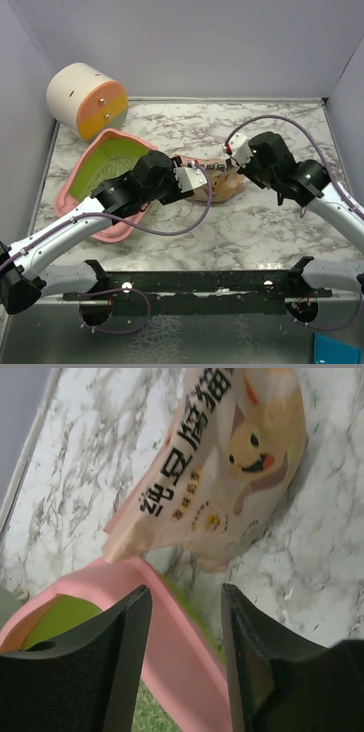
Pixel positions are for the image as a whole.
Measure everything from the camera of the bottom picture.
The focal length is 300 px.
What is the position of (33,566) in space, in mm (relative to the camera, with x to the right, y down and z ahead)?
(-270, 31, 557)

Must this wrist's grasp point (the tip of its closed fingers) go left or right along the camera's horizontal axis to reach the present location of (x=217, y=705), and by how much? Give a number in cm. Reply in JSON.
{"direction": "right", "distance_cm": 3.0}

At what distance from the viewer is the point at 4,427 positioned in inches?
22.21

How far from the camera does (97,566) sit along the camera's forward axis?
0.327 m

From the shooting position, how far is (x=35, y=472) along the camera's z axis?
0.572 m

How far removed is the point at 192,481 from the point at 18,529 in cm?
47.4

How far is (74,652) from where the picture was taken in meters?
0.068

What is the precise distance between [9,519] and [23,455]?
12.7 cm

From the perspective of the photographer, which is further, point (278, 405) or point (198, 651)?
point (198, 651)

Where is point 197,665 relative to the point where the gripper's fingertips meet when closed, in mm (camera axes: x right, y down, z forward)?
(13, 92, 137)

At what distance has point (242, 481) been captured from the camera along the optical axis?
0.275 m

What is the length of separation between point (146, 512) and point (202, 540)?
68 mm

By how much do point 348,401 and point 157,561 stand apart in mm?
307

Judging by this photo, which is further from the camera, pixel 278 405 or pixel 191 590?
pixel 191 590

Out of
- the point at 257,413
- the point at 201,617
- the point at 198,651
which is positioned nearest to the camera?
the point at 257,413

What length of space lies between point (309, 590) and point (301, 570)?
2.4cm

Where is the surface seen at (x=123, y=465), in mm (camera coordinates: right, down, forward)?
(-91, -131, 469)

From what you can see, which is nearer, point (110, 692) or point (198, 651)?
point (110, 692)

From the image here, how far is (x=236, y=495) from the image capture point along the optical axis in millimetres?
274

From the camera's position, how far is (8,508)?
0.608m

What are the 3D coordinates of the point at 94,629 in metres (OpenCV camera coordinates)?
(-0.025, 0.023, 0.088)

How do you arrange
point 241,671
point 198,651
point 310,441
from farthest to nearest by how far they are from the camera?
point 310,441 → point 198,651 → point 241,671

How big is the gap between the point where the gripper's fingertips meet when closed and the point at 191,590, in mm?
253

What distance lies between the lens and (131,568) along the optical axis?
33.2cm

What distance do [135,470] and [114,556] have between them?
0.841ft

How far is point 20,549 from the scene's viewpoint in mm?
577

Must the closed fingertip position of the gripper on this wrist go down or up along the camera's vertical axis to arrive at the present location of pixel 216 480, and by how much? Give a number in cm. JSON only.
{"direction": "up", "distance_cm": 7.8}
